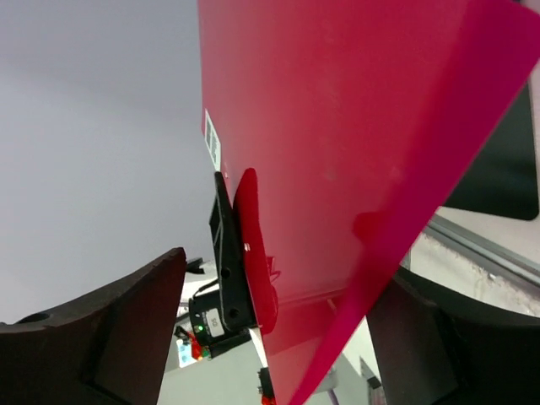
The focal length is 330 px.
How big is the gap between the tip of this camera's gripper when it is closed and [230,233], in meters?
0.100

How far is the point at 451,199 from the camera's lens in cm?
44.1

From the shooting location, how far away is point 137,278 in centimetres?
10.7

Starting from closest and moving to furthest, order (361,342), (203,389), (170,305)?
(170,305) < (361,342) < (203,389)

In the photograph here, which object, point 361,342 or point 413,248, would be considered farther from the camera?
point 361,342

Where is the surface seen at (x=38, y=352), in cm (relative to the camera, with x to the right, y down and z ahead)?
(-4.1, 2.5, 5.7)

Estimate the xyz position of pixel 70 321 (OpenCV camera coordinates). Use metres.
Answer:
(-0.045, 0.025, 0.072)

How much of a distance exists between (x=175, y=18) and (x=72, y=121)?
11.20 inches

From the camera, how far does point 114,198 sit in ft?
2.395

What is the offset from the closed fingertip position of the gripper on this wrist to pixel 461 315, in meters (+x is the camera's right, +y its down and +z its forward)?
(0.043, 0.001, -0.077)

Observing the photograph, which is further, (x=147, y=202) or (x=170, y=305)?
(x=147, y=202)

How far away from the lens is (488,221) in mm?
395

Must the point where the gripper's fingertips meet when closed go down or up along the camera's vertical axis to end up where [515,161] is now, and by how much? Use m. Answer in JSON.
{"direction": "up", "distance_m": 0.068}

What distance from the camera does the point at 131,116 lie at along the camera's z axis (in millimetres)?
681

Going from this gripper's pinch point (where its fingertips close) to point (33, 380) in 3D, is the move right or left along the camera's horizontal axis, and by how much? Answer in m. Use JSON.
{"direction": "left", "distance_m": 0.040}

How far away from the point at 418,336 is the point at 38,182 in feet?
2.568

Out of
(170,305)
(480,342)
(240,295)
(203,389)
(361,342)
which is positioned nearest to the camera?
(480,342)

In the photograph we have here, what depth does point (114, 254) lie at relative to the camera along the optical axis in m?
0.779

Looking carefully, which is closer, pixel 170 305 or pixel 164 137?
pixel 170 305

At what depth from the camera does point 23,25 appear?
1.873 feet

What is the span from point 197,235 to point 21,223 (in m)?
0.368

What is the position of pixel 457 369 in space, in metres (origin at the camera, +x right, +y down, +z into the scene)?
(0.038, 0.034, 0.069)

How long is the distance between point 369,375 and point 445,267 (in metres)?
0.556

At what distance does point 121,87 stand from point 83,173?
19.6cm

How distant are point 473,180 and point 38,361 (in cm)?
44.5

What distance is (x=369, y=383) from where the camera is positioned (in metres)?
0.854

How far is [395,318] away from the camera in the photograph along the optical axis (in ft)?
0.338
